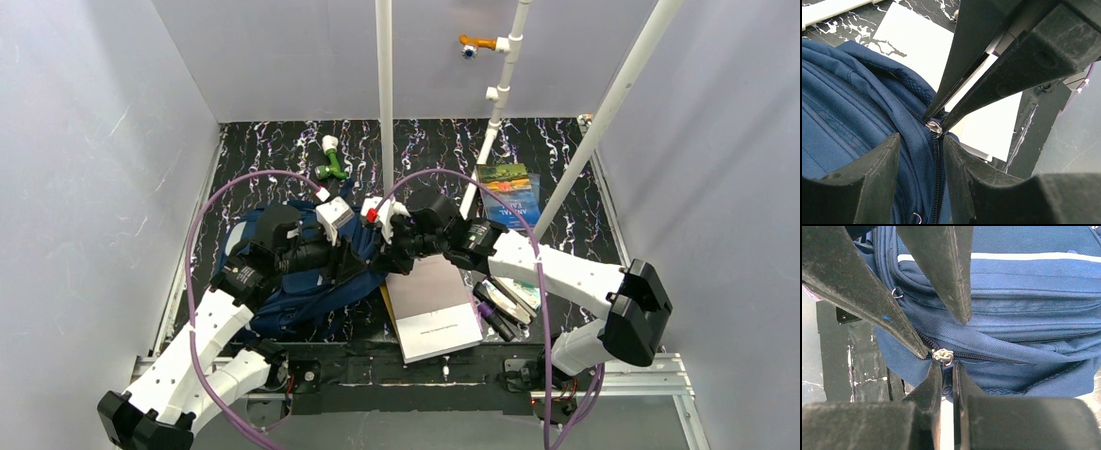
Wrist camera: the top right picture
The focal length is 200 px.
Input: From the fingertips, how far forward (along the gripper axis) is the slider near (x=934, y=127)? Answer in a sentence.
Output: The remaining forward travel before the fingers are even with the slider near (x=934, y=127) is 1.1 centimetres.
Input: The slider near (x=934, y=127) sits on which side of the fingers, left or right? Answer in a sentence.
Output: Compared with the jaws, the slider near (x=934, y=127) is off to the right.
